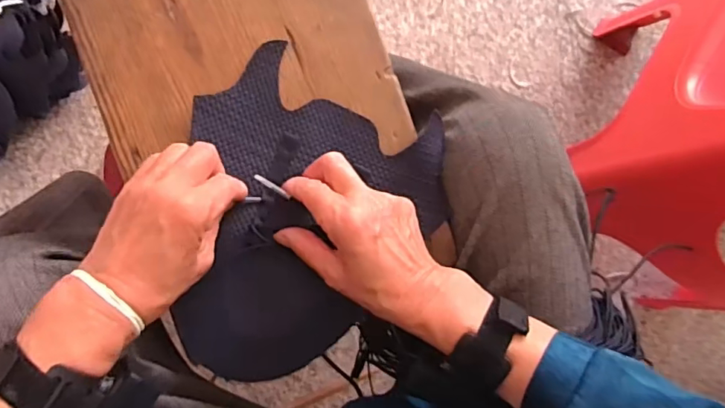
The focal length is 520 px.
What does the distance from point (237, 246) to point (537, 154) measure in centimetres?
24.0

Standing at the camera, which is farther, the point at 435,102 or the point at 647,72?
the point at 647,72

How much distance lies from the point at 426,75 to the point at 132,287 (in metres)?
0.367

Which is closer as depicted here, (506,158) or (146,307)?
(146,307)

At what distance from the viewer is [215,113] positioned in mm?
411

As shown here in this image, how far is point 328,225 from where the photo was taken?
0.356 metres

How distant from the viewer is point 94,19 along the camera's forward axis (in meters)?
0.404

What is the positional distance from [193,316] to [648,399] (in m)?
0.313

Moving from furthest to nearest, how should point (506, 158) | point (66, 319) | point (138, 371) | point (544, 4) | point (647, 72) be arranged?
1. point (544, 4)
2. point (647, 72)
3. point (506, 158)
4. point (138, 371)
5. point (66, 319)

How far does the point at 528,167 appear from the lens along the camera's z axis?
0.395 m

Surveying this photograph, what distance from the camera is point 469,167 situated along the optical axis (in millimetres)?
410

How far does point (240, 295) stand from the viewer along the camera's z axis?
407 millimetres

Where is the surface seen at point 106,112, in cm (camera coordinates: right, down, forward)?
(-19.8, -7.1, 40.6)

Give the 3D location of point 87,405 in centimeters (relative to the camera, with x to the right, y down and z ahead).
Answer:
(-16.0, 11.7, 30.5)

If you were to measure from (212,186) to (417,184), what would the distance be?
0.167 m

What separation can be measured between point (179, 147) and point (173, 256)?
0.267ft

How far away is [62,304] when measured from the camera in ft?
1.006

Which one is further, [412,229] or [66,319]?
[412,229]

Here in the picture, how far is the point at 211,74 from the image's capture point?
1.372 feet

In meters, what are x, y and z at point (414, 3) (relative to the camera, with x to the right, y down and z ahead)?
(0.086, -0.334, 0.872)

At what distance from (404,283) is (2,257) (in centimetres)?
28.0

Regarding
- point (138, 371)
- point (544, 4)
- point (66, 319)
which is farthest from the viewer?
point (544, 4)

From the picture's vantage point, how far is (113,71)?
407mm
